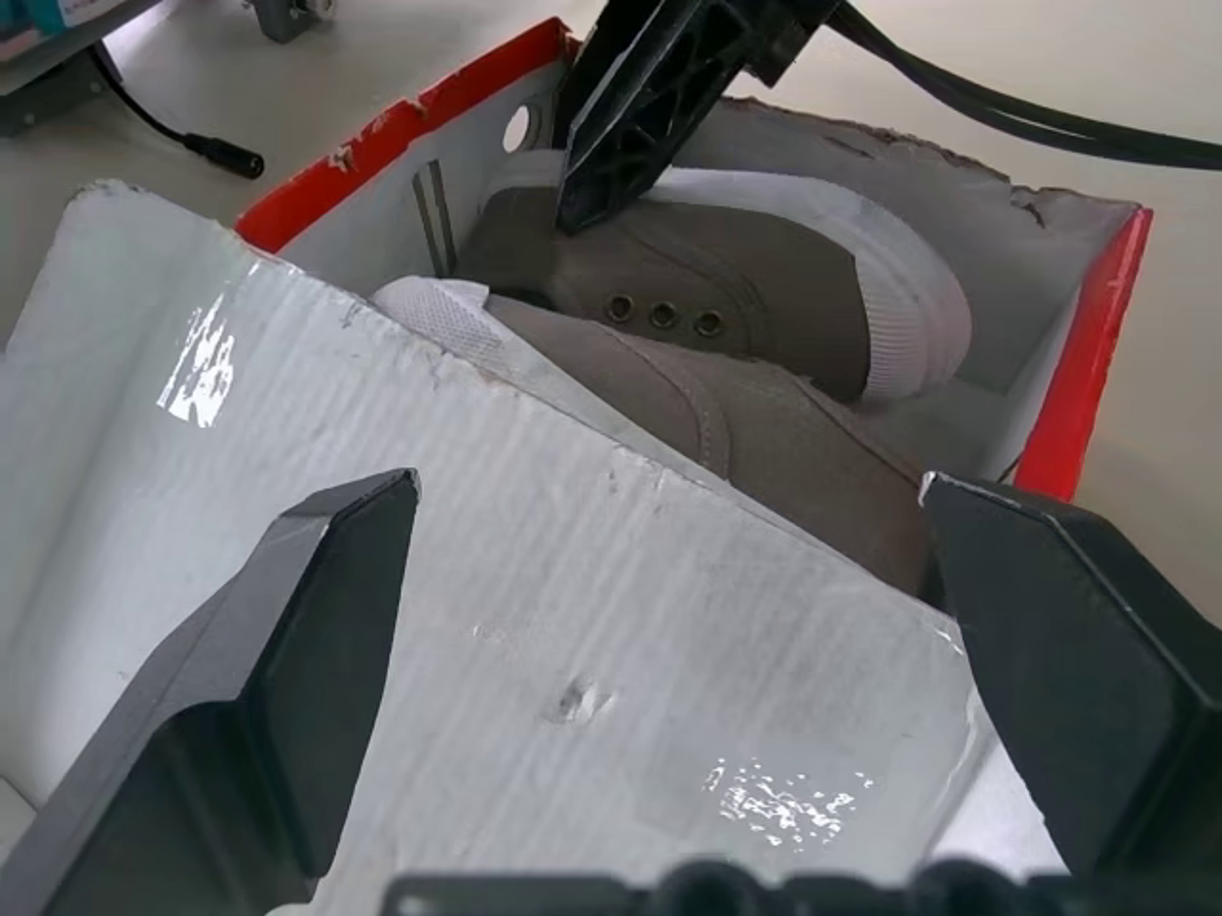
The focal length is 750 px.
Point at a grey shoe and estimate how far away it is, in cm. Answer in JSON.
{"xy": [787, 271], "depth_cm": 19.4}
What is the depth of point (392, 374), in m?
0.153
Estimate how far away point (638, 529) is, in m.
0.139
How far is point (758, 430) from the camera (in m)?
0.172
